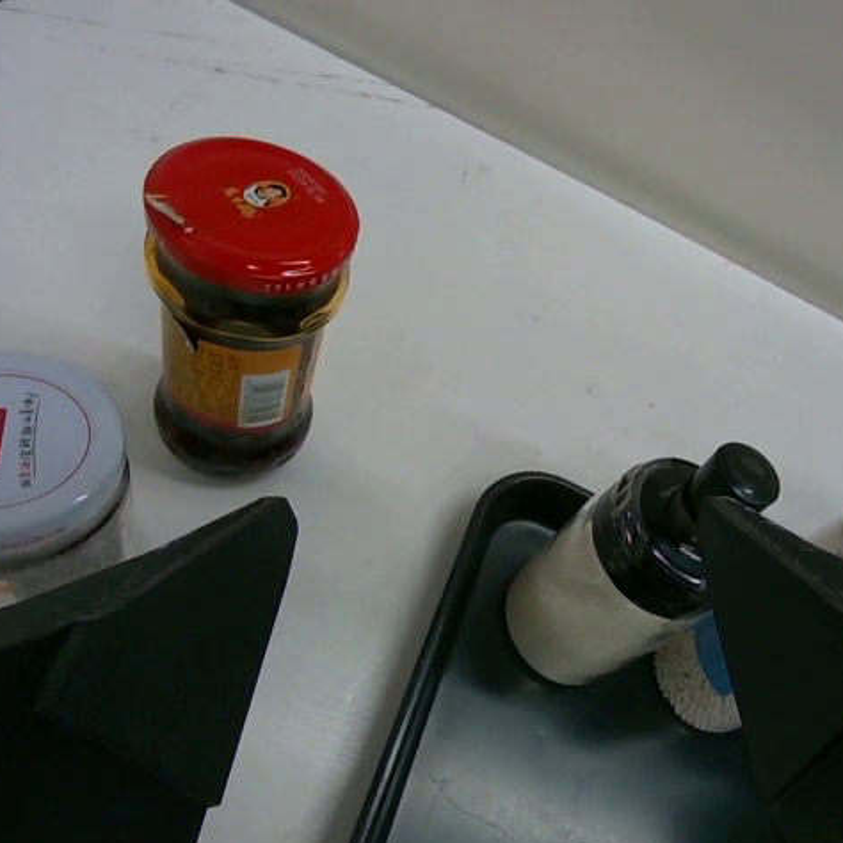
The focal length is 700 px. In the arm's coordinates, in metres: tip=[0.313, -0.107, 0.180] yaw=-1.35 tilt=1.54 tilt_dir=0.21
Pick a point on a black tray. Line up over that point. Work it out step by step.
Black tray: pixel (502, 760)
Spot straight below the gripper: (329, 716)
Offset right in the image ≈ 0.074 m
Offset up in the image ≈ -0.009 m
Image right, in the arm's axes = (cos(yaw), sin(yaw)) = (cos(-1.35), sin(-1.35)) = (0.219, -0.976)
Image up, in the arm's axes = (-sin(yaw), cos(yaw)) = (0.976, 0.219)
Move = offset right × image right + offset up × image up = 0.074 × (0.219, -0.976) + (-0.009) × (0.976, 0.219) = (0.007, -0.074) m
Target = tip + move = (0.313, -0.107) + (0.007, -0.074) = (0.320, -0.181) m
Distance to move = √(0.007² + (-0.074)²) = 0.074 m
Lined up to begin with (within 0.02 m)? 0.074 ≥ 0.02, so no
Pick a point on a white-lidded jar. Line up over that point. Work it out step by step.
White-lidded jar: pixel (43, 463)
Spot straight below the gripper: (329, 716)
Offset right in the image ≈ -0.105 m
Offset up in the image ≈ 0.032 m
Image right, in the arm's axes = (cos(yaw), sin(yaw)) = (cos(-1.35), sin(-1.35)) = (0.219, -0.976)
Image up, in the arm's axes = (-sin(yaw), cos(yaw)) = (0.976, 0.219)
Move = offset right × image right + offset up × image up = -0.105 × (0.219, -0.976) + 0.032 × (0.976, 0.219) = (0.008, 0.109) m
Target = tip + move = (0.313, -0.107) + (0.008, 0.109) = (0.321, 0.002) m
Distance to move = √(0.008² + 0.109²) = 0.109 m
Lined up to begin with (within 0.02 m)? 0.109 ≥ 0.02, so no
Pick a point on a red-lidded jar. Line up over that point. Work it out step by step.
Red-lidded jar: pixel (253, 226)
Spot straight below the gripper: (329, 716)
Offset right in the image ≈ -0.069 m
Offset up in the image ≈ 0.103 m
Image right, in the arm's axes = (cos(yaw), sin(yaw)) = (cos(-1.35), sin(-1.35)) = (0.219, -0.976)
Image up, in the arm's axes = (-sin(yaw), cos(yaw)) = (0.976, 0.219)
Move = offset right × image right + offset up × image up = -0.069 × (0.219, -0.976) + 0.103 × (0.976, 0.219) = (0.085, 0.090) m
Target = tip + move = (0.313, -0.107) + (0.085, 0.090) = (0.398, -0.017) m
Distance to move = √(0.085² + 0.090²) = 0.124 m
Lined up to begin with (within 0.02 m)? 0.124 ≥ 0.02, so no
